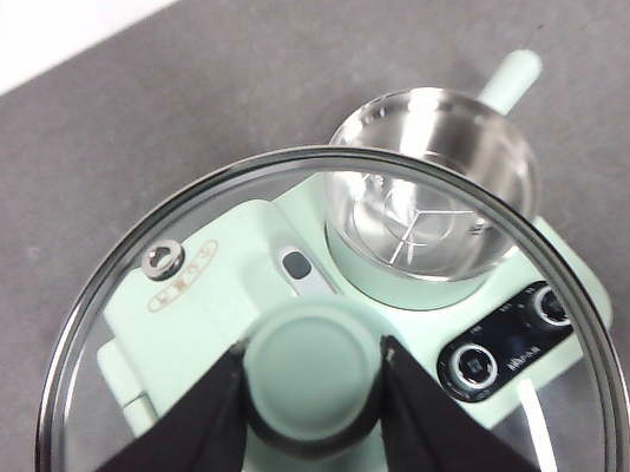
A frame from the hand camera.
**Question:** Give the 3D distance separating the point at (359, 327) and the point at (396, 144). In cm, please. Just the number.
**Answer:** 33

**Question:** depth of the point at (329, 267)
In cm, please. Just the number.
**Answer:** 44

**Question:** Which one is more distant from the lens: the point at (531, 421) or the point at (118, 15)?
**Answer:** point at (118, 15)

**Question:** Could you estimate how far the point at (119, 342) is from the camera (cm)? Just the number.
**Answer:** 41

**Question:** Compute the depth of the point at (396, 144) in camera coordinates. In cm, please. Just the number.
**Answer:** 42

**Question:** Distance to the point at (224, 266) exceeds distance to the point at (359, 327) by how much (cm)? Just the number.
**Answer:** 31

